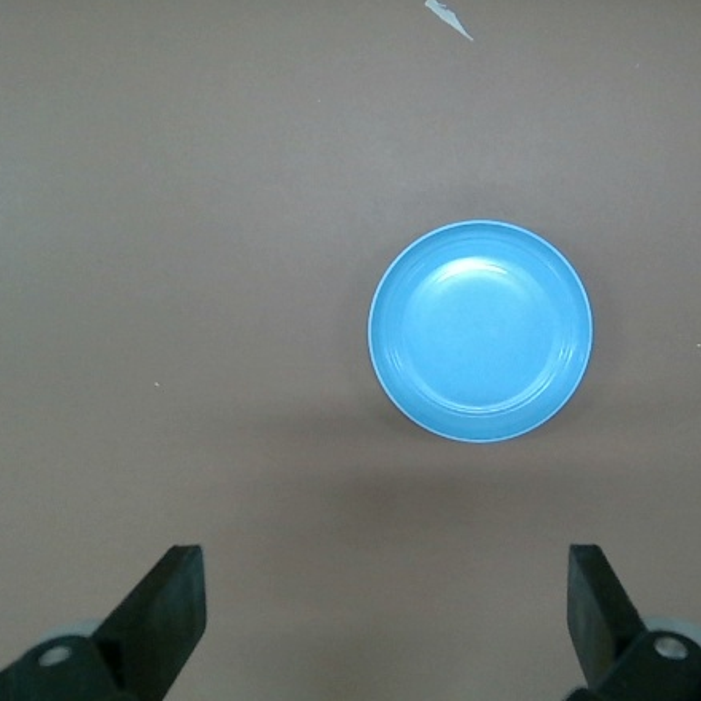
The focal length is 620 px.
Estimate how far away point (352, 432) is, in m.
0.580
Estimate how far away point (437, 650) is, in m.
0.596
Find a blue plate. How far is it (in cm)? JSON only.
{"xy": [480, 317], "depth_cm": 56.1}
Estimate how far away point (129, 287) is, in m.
0.572
